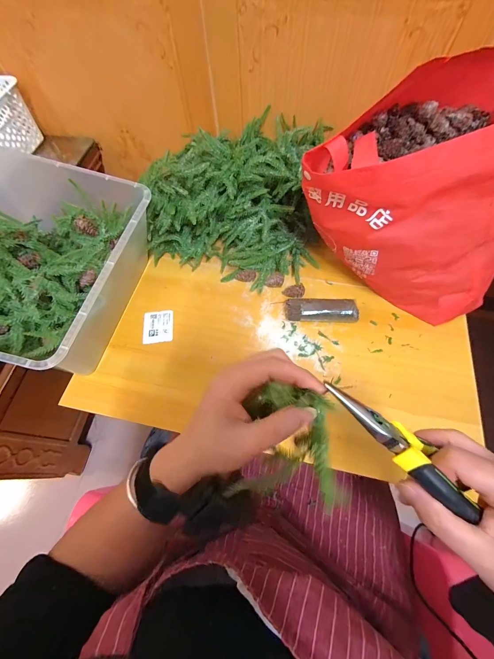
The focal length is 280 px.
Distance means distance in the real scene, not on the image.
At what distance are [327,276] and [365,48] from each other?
36.7 centimetres

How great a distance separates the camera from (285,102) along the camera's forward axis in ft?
1.754

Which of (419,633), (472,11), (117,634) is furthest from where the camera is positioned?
(472,11)

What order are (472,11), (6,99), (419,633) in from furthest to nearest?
(6,99), (472,11), (419,633)

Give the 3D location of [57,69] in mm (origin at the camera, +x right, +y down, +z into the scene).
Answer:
(-404, -554, 587)

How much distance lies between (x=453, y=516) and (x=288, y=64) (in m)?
0.667

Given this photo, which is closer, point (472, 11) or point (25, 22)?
point (472, 11)

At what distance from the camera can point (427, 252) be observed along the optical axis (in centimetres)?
37.1

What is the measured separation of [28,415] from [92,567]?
526 millimetres

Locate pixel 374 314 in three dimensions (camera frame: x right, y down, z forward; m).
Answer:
(0.214, -0.026, 0.462)

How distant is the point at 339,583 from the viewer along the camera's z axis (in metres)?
0.340

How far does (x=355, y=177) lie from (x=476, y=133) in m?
0.123

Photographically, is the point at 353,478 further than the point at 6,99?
No

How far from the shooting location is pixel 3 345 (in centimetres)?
37.9

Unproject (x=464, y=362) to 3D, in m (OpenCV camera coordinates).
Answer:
(0.327, 0.050, 0.414)

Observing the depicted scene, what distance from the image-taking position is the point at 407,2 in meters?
0.399

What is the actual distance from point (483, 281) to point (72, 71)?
0.890m

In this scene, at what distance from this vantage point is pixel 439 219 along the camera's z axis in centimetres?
34.1

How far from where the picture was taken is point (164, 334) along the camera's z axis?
461 millimetres

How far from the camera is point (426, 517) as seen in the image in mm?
177

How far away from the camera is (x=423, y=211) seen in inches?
12.99

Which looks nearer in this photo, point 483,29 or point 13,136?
point 483,29

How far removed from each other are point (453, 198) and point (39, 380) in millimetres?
832
